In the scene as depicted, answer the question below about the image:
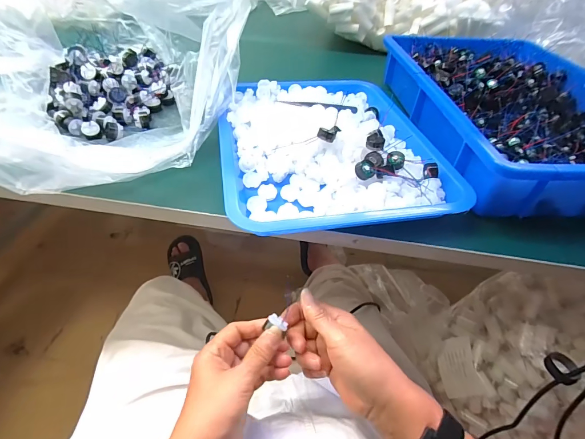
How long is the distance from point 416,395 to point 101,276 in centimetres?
123.4

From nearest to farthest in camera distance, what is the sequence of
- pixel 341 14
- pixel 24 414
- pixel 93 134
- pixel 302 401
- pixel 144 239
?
1. pixel 302 401
2. pixel 93 134
3. pixel 341 14
4. pixel 24 414
5. pixel 144 239

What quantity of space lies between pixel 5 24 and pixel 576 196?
620 mm

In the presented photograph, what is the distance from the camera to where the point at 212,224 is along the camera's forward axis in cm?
38.6

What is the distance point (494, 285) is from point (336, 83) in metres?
0.46

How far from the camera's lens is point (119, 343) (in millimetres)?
495

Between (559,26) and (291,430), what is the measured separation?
0.76m

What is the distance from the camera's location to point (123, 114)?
18.35 inches

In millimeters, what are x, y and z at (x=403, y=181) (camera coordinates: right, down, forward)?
(122, -42, 367)

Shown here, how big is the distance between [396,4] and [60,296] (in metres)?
1.32

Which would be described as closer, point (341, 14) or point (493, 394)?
point (493, 394)

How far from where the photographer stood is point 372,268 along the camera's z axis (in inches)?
38.23

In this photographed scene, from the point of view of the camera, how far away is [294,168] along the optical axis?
396 mm

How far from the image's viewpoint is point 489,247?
0.36 meters

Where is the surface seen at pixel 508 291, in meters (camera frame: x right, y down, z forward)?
(0.366, 0.123, 0.568)

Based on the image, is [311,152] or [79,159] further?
[311,152]

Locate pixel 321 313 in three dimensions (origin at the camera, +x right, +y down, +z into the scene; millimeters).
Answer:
(28, 91, 323)

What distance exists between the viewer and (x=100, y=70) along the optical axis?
1.628 feet

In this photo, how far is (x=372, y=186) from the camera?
1.192 feet

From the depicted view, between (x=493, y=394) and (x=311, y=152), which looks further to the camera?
(x=493, y=394)

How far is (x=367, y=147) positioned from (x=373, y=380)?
0.800 ft

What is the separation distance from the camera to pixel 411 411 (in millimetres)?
282

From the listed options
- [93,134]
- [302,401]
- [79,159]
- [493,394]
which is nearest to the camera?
[79,159]
